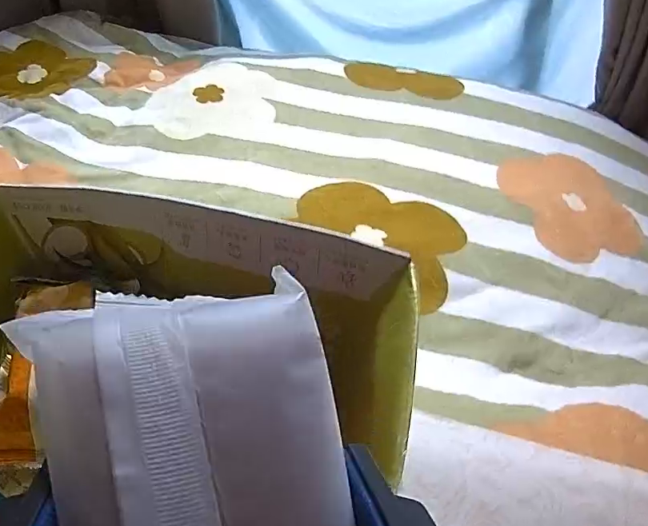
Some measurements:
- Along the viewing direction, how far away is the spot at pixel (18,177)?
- 759 mm
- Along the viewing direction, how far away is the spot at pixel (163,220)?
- 294 mm
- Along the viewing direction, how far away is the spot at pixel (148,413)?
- 82 mm
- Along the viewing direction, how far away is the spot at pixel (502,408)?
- 516 mm
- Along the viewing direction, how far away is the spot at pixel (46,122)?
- 872 mm
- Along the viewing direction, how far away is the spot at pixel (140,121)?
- 929 mm
